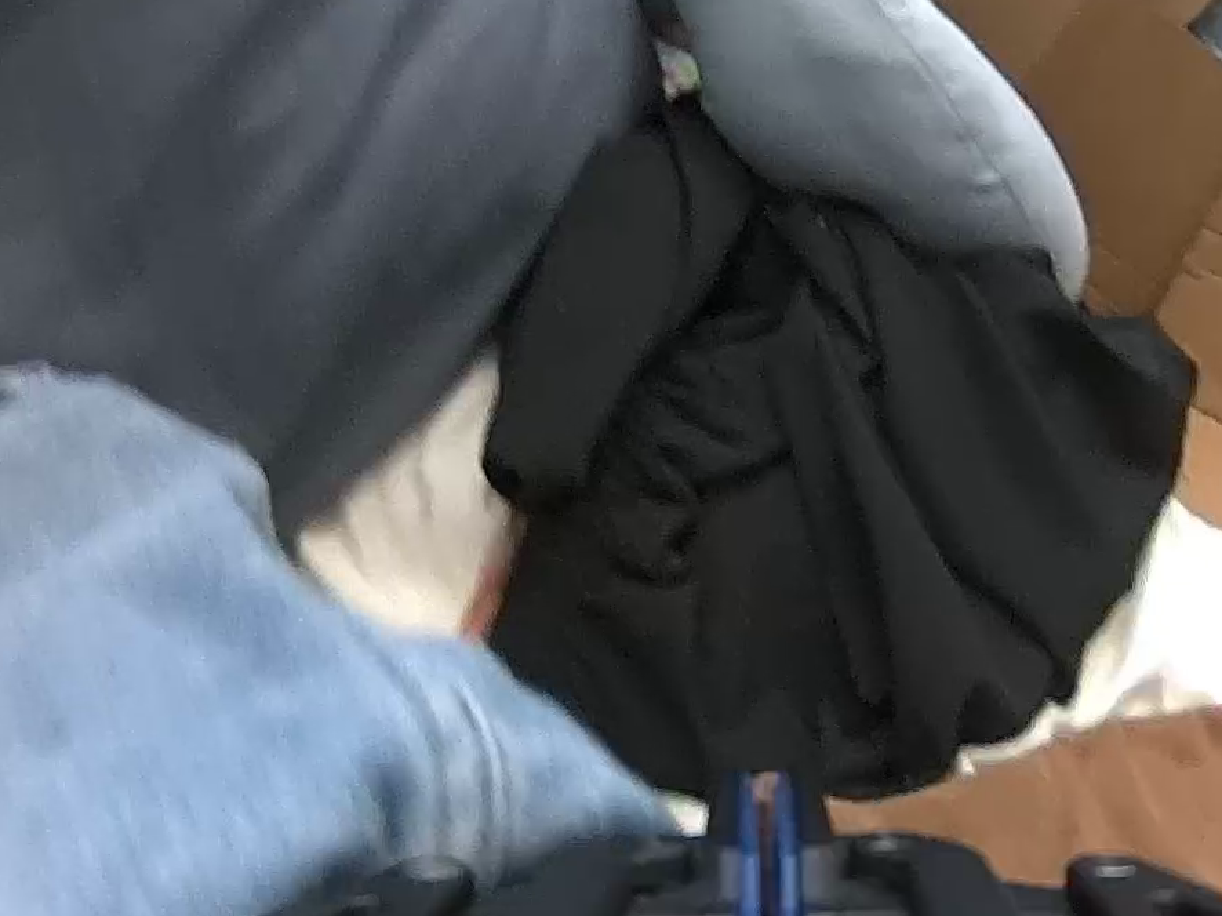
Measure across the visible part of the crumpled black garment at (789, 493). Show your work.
Physical size ≈ 22.4 cm
Edge pixels: (501, 376), (1109, 624)
Apparent size = sqrt((1109 - 501)^2 + (624 - 376)^2) = 657 px
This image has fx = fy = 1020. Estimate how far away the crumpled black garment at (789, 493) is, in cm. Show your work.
Distance from the camera = focal length * physical size / apparent size = 1020 * 22.4 / 657 = 34.8 cm
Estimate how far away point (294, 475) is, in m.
0.300
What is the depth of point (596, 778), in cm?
14.0
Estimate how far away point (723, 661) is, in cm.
31.0
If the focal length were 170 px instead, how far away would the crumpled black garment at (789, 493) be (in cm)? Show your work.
Distance from the camera = focal length * physical size / apparent size = 170 * 22.4 / 657 = 5.8 cm
